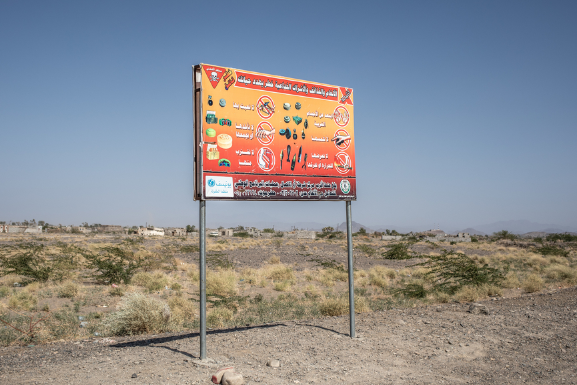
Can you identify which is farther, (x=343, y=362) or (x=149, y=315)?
(x=149, y=315)

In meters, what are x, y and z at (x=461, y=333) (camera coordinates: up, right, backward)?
(-2.76, 3.39, -8.63)

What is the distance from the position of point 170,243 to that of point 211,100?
4699 centimetres

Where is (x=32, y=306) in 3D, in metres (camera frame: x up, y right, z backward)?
(-3.77, -8.48, -13.98)

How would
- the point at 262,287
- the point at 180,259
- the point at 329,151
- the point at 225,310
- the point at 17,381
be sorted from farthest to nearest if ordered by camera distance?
the point at 180,259
the point at 262,287
the point at 225,310
the point at 329,151
the point at 17,381

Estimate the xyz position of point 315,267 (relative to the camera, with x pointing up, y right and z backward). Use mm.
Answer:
(-5139, 1805, -29589)

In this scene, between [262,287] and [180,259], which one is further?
[180,259]

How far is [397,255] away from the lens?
35.2 metres

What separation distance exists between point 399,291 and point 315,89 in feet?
35.1

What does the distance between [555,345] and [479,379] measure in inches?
107

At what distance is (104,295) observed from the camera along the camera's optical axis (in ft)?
55.6

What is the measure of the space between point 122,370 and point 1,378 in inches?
61.9

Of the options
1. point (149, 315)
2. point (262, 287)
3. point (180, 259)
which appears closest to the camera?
point (149, 315)

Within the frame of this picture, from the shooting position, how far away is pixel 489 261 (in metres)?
32.8

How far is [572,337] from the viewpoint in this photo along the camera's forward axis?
8498 mm

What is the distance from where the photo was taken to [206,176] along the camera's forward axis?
678 cm

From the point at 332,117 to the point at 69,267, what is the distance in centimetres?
1875

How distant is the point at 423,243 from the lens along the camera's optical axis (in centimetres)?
5638

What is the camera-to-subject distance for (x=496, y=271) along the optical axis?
1705 centimetres

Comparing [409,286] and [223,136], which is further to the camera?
[409,286]

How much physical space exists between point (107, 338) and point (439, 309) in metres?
7.94

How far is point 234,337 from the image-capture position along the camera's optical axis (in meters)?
8.12

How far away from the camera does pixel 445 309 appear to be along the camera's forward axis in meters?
11.1
